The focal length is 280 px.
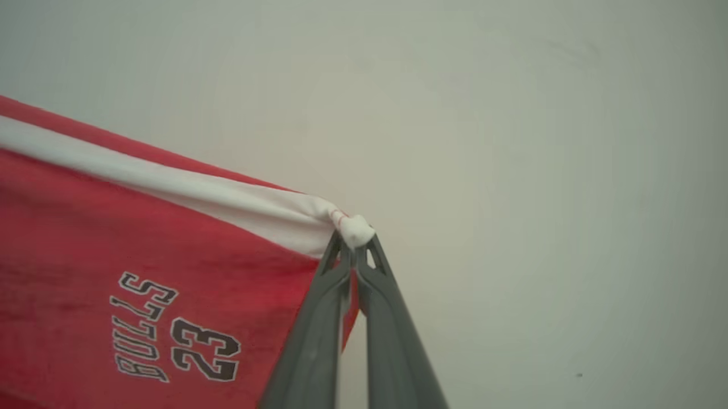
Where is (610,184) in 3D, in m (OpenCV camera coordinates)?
(0.230, -0.037, 0.251)

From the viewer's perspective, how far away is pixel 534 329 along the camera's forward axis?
0.929 feet

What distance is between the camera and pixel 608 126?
9.49 inches

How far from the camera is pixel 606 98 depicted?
0.781 feet

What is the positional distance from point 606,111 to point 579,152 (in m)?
0.041

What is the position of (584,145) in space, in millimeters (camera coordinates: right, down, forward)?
(200, -72, 246)

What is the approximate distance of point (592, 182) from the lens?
0.252 metres

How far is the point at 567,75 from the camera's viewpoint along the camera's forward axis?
23.8 cm

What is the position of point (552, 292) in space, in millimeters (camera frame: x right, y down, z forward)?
(191, 69, 276)

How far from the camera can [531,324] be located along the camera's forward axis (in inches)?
11.12

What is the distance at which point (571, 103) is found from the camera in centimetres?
24.1

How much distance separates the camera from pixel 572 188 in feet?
0.834

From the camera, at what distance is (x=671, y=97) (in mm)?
229
